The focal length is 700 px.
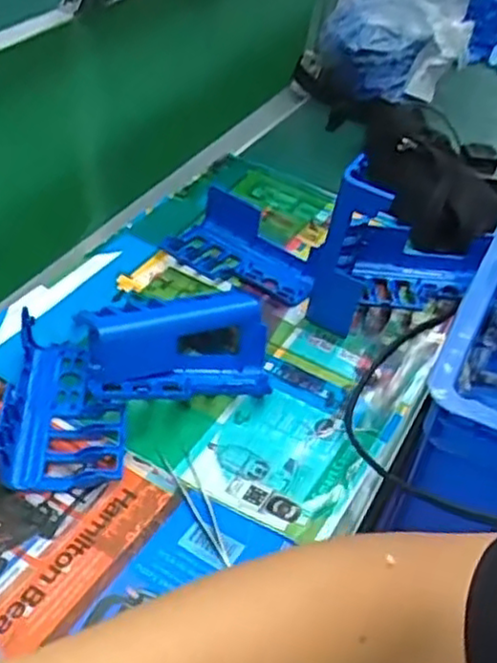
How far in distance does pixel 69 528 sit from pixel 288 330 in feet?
1.007

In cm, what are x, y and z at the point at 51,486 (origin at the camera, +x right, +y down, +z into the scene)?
(-14.9, 11.7, 51.4)

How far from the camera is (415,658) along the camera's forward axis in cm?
32.2

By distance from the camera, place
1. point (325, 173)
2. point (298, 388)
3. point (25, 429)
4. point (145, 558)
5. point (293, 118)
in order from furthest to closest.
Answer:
1. point (293, 118)
2. point (325, 173)
3. point (298, 388)
4. point (25, 429)
5. point (145, 558)

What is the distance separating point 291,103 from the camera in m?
1.162

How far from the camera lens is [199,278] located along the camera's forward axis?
0.738m

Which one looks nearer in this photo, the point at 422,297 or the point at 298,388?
the point at 298,388

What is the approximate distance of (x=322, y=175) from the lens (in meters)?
0.953

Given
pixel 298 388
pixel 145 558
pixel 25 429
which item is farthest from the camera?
pixel 298 388

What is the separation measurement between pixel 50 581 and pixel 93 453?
10.8 cm

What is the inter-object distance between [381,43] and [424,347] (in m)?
0.552

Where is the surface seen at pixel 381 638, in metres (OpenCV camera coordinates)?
(0.063, 0.145, 0.323)

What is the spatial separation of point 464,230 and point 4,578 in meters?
0.659

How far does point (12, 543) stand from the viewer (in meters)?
0.476

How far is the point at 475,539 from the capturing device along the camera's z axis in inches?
14.33

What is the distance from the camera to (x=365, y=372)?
664 millimetres

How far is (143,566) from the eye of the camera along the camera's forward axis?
18.82 inches

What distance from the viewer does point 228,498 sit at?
0.534 metres

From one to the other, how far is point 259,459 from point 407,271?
1.041 ft

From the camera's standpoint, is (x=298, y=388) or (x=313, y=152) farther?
(x=313, y=152)

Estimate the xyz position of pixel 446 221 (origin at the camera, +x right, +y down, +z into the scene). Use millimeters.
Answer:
(231, -126, 866)

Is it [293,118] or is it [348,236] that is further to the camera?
[293,118]

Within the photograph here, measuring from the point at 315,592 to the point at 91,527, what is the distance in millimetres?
222
